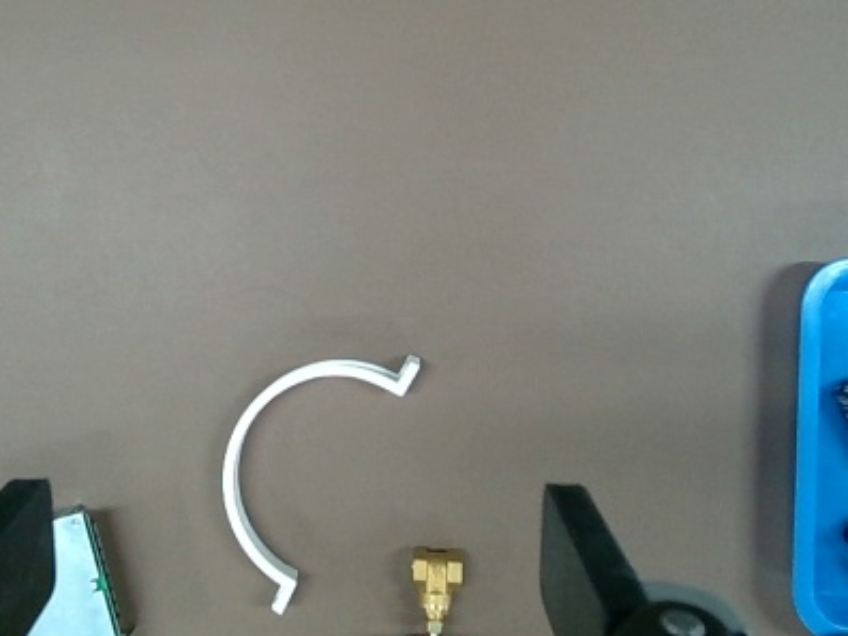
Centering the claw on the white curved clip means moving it 1.4 inches left and 8.7 inches down.
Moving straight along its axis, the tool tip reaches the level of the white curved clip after 15.3 inches.
